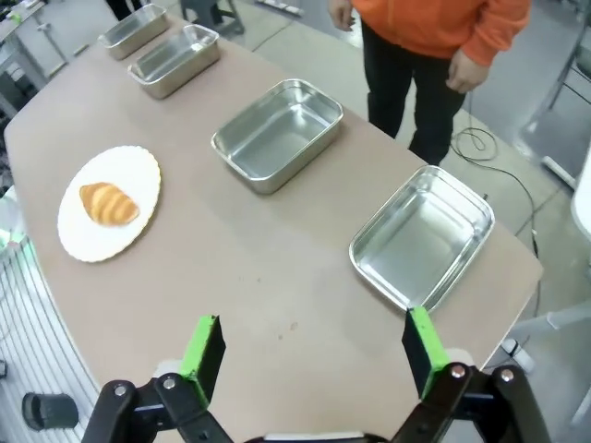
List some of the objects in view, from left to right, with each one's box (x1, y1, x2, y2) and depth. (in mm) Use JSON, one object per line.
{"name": "black cup", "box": [22, 392, 78, 431], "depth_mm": 417}
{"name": "white plate", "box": [57, 146, 161, 262], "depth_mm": 532}
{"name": "croissant", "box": [79, 183, 139, 226], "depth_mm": 466}
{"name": "rectangular metal tray", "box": [98, 4, 169, 60], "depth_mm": 754}
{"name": "rectangular metal tray", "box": [128, 25, 220, 99], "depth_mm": 651}
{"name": "rectangular metal tray", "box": [211, 79, 344, 194], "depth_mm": 527}
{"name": "rectangular metal tray", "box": [349, 166, 495, 310], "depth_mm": 436}

